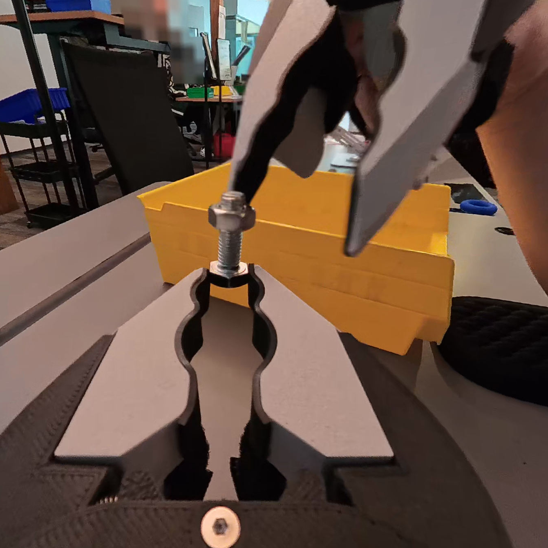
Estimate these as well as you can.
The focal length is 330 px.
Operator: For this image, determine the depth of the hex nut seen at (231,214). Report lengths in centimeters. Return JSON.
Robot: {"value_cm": 12.4}
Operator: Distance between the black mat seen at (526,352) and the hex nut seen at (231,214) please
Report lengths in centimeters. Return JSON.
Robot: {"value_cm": 28.9}
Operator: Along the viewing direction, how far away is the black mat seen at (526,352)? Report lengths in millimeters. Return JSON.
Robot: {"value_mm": 292}
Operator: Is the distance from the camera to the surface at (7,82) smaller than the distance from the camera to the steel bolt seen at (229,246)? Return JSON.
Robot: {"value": false}
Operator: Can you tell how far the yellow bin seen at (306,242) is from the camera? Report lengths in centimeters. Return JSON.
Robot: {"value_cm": 27.5}
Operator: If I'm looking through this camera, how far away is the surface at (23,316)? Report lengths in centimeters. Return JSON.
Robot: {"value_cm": 29.8}
